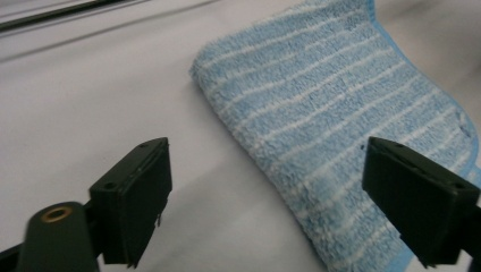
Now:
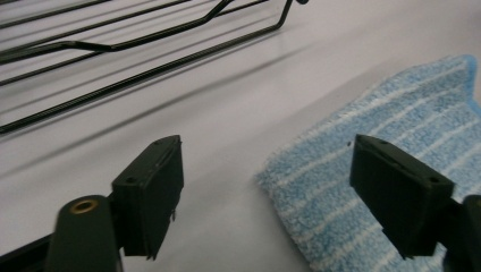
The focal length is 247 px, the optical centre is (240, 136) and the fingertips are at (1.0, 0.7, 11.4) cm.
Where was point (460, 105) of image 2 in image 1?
[365, 24]
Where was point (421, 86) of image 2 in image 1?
[330, 5]
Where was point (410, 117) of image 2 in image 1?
[322, 30]
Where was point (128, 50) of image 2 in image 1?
out of view
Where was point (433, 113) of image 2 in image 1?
[344, 30]
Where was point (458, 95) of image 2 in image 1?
[363, 15]
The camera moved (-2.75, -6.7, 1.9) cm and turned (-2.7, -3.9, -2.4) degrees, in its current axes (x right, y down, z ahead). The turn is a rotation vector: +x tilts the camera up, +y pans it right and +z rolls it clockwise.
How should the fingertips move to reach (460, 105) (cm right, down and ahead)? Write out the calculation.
In image 1: (365, 24)
Lens distortion: small
Corrected for the turn = (365, 24) rotated by (2.7, 3.9, 2.4) degrees = (395, 11)
Parallax in y = 11 - 105 = -94 px
Pixels from centre = 11 - 136 = -125 px
Depth = (focal length * move down - pixels from centre * move ahead) / parallax = (247 * (-6.7) - (-125) * 1.9) / (-94) = (-1654.9 - (-237.5)) / (-94) = -1417.4 / (-94) = 15.1 cm
Right of the camera = (x - centre x) * depth / focal length = (460 - 240) * 15.1 / 247 = 13.4 cm
Down from the camera = (y - centre y) * depth / focal length = (105 - 136) * 15.1 / 247 = -1.9 cm
Offset = (right, down, depth) - fingertips = (13.4, -1.9, 15.1) - (1.0, 0.7, 11.4) = (12.4, -2.6, 3.7) cm
Is that point where the fingertips would close? no
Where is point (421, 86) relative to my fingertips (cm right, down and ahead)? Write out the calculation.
In image 1: (330, 5)
Lens distortion: small
Corrected for the turn = (330, 5) rotated by (2.7, 3.9, 2.4) degrees = (358, -10)
Parallax in y = -10 - 86 = -96 px
Pixels from centre = -10 - 136 = -146 px
Depth = (focal length * move down - pixels from centre * move ahead) / parallax = (247 * (-6.7) - (-146) * 1.9) / (-96) = (-1654.9 - (-277.4)) / (-96) = -1377.5 / (-96) = 14.3 cm
Right of the camera = (x - centre x) * depth / focal length = (421 - 240) * 14.3 / 247 = 10.5 cm
Down from the camera = (y - centre y) * depth / focal length = (86 - 136) * 14.3 / 247 = -2.9 cm
Offset = (right, down, depth) - fingertips = (10.5, -2.9, 14.3) - (1.0, 0.7, 11.4) = (9.5, -3.6, 2.9) cm
Is that point where the fingertips would close? no
